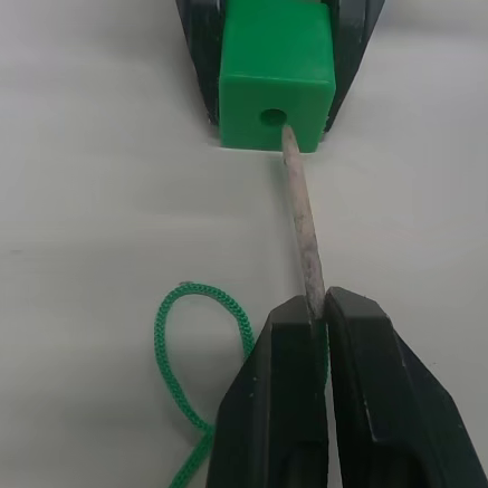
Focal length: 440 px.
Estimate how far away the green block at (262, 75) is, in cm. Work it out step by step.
True span ≈ 2.9 cm
Opposite edges: (220, 75), (334, 75)
Apparent span = 334 - 220 = 114 px
Depth = focal length × true span / apparent span = 440 × 2.9 / 114 = 11.2 cm
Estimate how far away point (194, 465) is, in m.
0.100
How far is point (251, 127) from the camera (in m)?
0.124
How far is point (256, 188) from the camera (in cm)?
12.9
